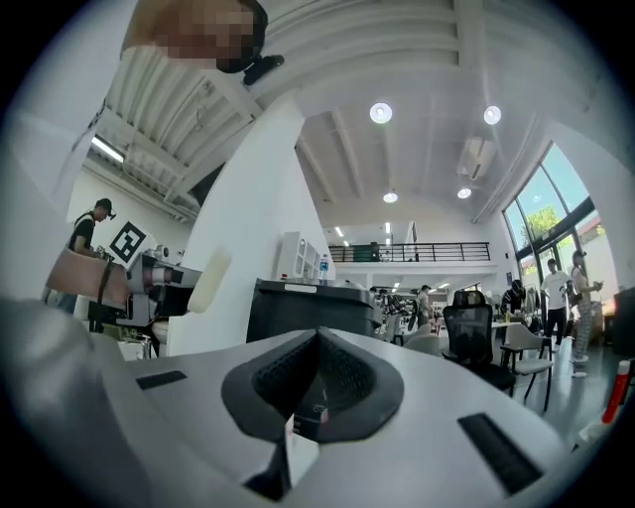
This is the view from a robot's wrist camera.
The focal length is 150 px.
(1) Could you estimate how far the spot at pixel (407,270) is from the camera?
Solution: 16.2 feet
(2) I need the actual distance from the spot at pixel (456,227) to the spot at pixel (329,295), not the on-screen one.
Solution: 22.2 feet
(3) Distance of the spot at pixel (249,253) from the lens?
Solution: 1.9 feet
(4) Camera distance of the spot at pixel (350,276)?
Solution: 18.9 feet
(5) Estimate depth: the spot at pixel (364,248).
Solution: 19.2 feet
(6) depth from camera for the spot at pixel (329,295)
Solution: 1.6 feet
